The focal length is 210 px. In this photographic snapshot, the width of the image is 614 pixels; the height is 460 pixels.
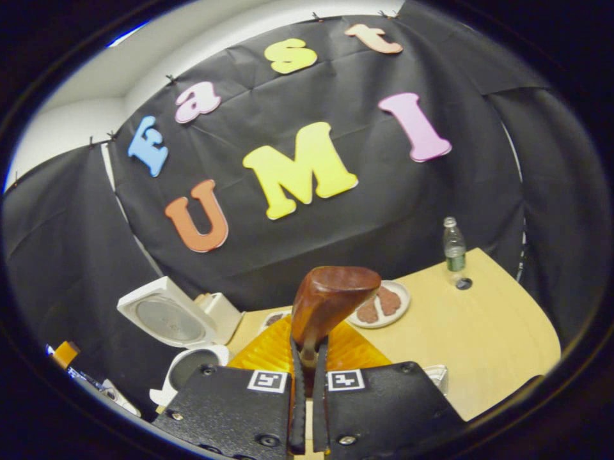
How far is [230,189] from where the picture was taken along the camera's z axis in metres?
0.785

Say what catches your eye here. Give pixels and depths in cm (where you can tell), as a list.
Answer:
- wooden table [489,332]
- bottle [454,246]: 44.2 cm
- rice cooker [176,319]: 38.4 cm

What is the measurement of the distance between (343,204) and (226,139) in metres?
0.565

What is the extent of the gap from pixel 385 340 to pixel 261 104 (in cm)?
101.6

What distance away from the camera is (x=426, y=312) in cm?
45.3

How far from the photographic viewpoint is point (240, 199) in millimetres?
790

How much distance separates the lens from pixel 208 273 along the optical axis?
88.2 centimetres

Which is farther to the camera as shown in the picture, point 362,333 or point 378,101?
point 378,101

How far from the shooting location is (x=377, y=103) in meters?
0.605

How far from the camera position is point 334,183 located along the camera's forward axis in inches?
28.55

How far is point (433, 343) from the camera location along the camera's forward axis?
346mm

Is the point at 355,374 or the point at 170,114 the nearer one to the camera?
the point at 355,374

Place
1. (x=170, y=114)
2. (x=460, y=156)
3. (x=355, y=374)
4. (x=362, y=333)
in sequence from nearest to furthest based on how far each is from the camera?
1. (x=355, y=374)
2. (x=362, y=333)
3. (x=460, y=156)
4. (x=170, y=114)

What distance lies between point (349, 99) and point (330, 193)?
1.431 ft

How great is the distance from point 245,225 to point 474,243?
38.29 inches

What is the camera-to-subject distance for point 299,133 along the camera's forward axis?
69.9 centimetres

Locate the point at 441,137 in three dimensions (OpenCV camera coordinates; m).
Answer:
(0.510, -0.399, 0.578)

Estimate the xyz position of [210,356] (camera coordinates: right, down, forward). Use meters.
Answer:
(-0.250, 0.371, 0.394)
